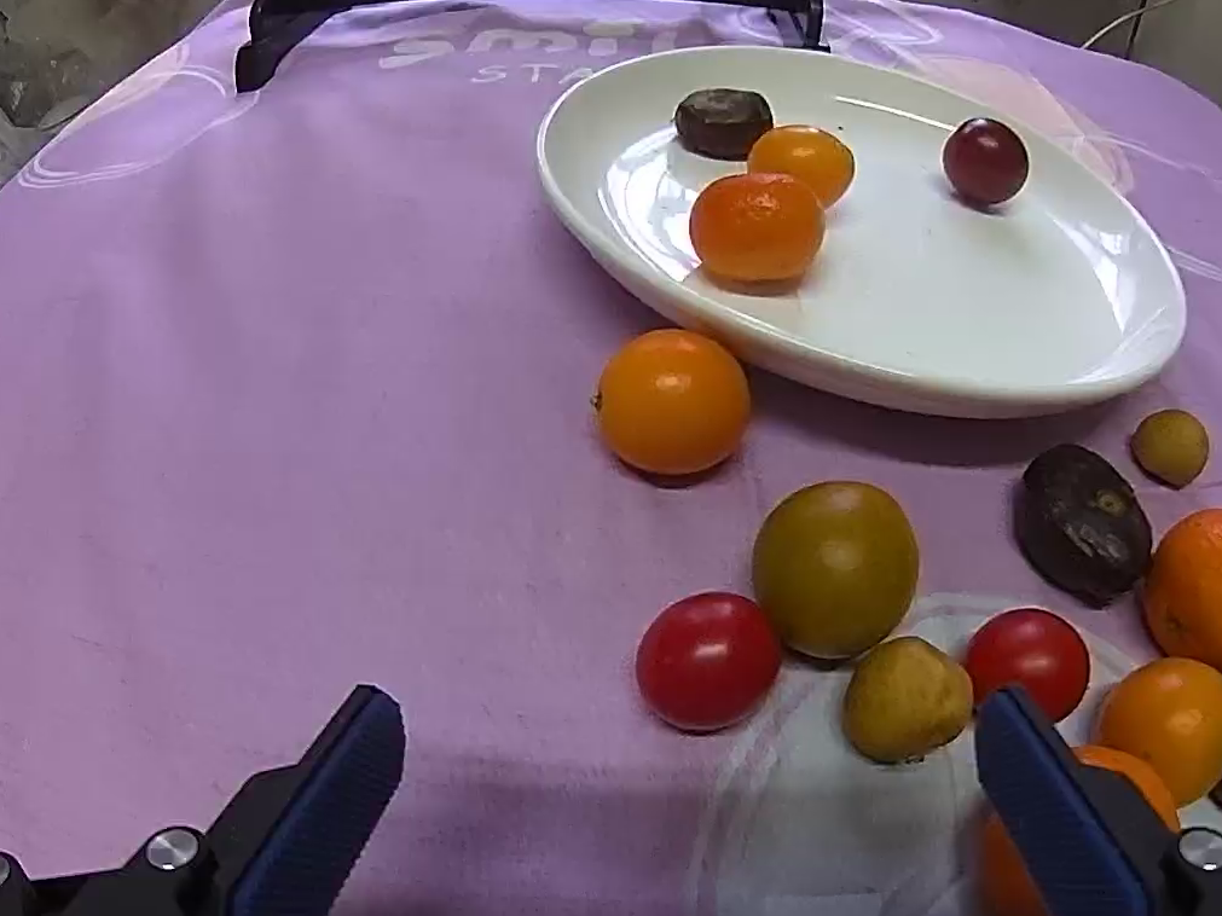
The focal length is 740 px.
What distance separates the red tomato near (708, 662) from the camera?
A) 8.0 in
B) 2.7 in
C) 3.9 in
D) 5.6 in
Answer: D) 5.6 in
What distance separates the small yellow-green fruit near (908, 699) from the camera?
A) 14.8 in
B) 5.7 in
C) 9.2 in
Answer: B) 5.7 in
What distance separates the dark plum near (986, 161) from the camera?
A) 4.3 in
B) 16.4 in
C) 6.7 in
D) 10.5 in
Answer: D) 10.5 in
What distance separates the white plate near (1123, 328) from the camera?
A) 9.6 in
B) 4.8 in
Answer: A) 9.6 in
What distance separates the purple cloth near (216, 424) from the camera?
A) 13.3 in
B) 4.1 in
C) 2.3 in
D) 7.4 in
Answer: D) 7.4 in
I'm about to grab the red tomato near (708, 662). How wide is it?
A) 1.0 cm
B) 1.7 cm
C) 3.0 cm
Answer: C) 3.0 cm
